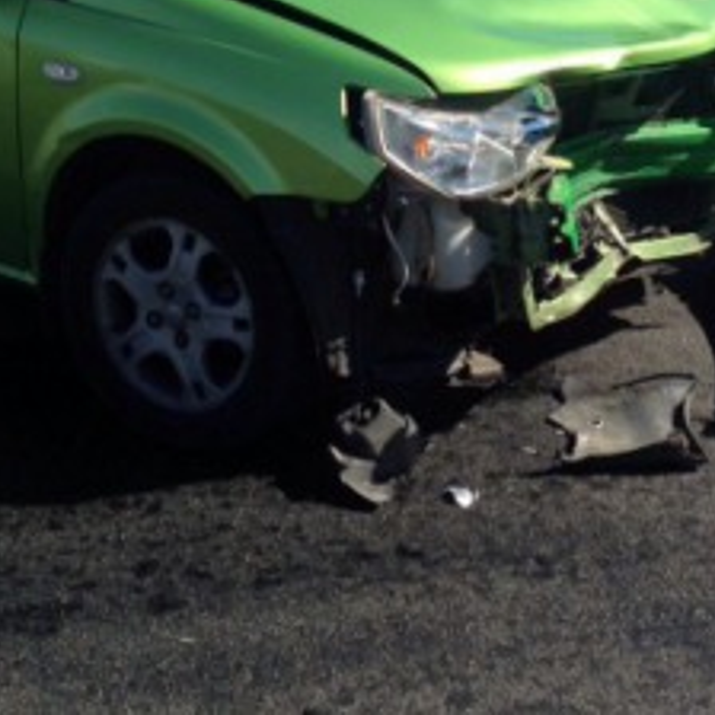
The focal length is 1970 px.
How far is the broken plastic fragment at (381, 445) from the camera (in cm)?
424.6
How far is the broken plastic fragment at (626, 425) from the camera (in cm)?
451.2
